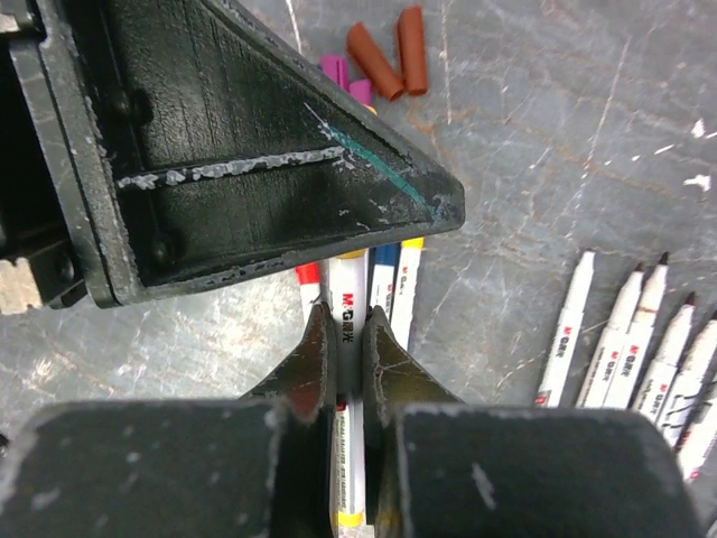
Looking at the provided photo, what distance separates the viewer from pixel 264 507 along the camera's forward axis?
0.030 m

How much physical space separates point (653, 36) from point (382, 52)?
0.130 m

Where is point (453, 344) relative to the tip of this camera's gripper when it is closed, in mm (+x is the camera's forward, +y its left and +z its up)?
(73, -50, -21)

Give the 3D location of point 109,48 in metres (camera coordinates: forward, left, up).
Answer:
(0.081, 0.047, 0.041)

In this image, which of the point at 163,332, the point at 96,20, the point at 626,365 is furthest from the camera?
the point at 163,332

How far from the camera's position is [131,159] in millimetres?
84

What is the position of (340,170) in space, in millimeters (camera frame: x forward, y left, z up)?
(101, 4, 23)

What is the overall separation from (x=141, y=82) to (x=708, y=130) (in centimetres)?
24.1

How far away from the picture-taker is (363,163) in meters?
0.101

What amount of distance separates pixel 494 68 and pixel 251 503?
235 millimetres

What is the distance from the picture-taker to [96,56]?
0.252 feet

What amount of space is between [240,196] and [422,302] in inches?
5.77

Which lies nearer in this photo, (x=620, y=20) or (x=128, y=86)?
(x=128, y=86)

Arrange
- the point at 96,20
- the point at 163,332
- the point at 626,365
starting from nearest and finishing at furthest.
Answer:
the point at 96,20 → the point at 626,365 → the point at 163,332

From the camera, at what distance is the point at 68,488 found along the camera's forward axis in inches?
1.19

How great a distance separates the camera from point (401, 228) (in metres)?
0.108

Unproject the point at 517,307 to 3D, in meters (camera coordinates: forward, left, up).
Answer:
(0.218, -0.079, -0.019)

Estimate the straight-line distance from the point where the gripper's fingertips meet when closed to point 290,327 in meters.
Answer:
0.095

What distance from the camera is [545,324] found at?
0.216 metres

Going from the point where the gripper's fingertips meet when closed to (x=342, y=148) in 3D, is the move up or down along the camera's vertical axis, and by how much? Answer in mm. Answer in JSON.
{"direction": "up", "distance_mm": 44}

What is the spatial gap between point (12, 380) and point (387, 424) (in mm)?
314

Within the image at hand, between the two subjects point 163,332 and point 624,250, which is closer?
point 624,250

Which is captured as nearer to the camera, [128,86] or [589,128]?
[128,86]

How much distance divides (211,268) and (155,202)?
18mm

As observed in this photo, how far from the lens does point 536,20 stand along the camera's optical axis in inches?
8.49

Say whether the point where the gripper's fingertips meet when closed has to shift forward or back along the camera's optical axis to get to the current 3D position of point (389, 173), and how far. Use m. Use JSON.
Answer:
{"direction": "back", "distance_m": 0.046}

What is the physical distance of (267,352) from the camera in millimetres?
239
